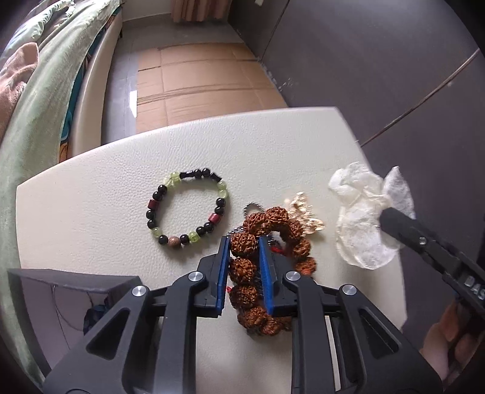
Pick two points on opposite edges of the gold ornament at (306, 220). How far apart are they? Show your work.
Real span ≈ 3.7 cm
Opposite edges: (293, 199), (314, 233)
Span in the image = √((314 - 293)² + (233 - 199)²) = 40 px
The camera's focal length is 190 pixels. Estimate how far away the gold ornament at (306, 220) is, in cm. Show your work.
Depth = focal length · real span / span in the image = 190 · 3.7 / 40 = 17.6 cm
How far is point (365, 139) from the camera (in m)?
0.514
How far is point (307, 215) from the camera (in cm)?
16.8
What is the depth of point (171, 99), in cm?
68.8
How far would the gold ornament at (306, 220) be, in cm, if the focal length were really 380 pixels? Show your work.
Depth = focal length · real span / span in the image = 380 · 3.7 / 40 = 35.1 cm
